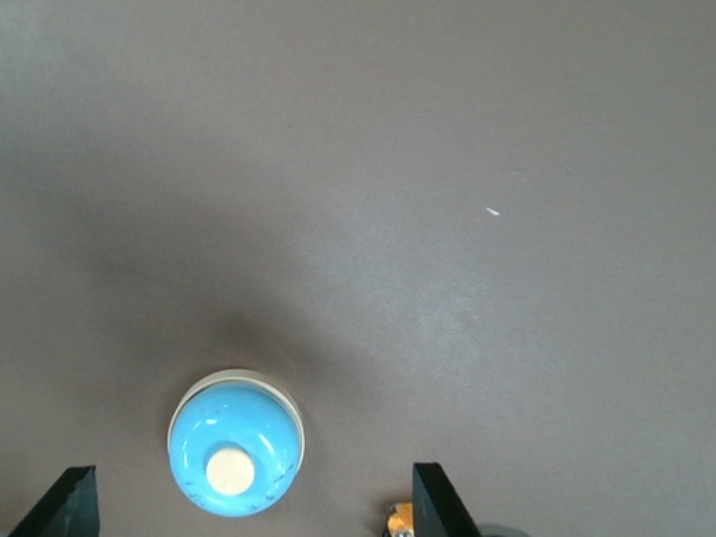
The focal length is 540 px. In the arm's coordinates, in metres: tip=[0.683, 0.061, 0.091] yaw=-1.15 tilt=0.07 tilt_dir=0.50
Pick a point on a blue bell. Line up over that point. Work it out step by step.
Blue bell: pixel (234, 443)
Where the gripper would land: (264, 410)
Offset right in the image ≈ -0.012 m
Offset up in the image ≈ -0.012 m
Image right, in the arm's axes = (cos(yaw), sin(yaw)) = (cos(-1.15), sin(-1.15)) = (0.408, -0.913)
Image up, in the arm's axes = (-sin(yaw), cos(yaw)) = (0.913, 0.408)
Move = offset right * image right + offset up * image up = -0.012 * (0.408, -0.913) + (-0.012) * (0.913, 0.408) = (-0.016, 0.006) m
Target = tip + move = (0.683, 0.061) + (-0.016, 0.006) = (0.667, 0.067) m
Length of the move = sqrt((-0.016)^2 + 0.006^2) = 0.017 m
Lined up already (within 0.02 m)? 0.017 < 0.02, so yes
